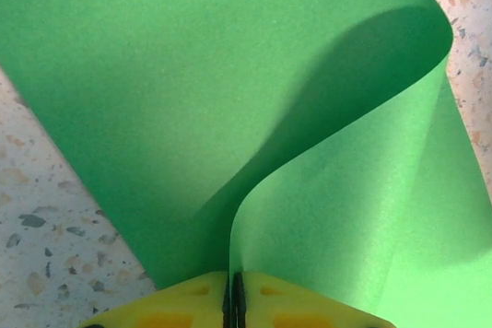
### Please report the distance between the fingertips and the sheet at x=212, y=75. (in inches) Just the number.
2

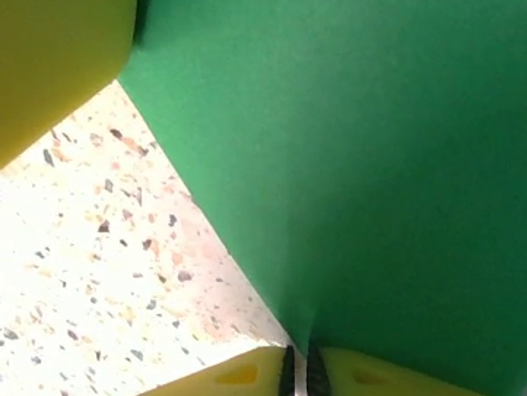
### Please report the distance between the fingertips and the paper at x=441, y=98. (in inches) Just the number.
2

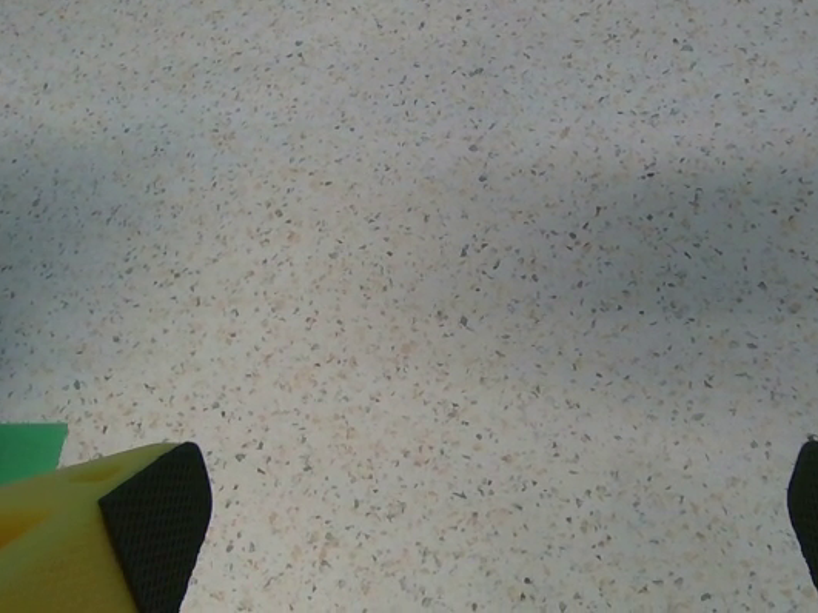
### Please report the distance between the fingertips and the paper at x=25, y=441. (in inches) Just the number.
11

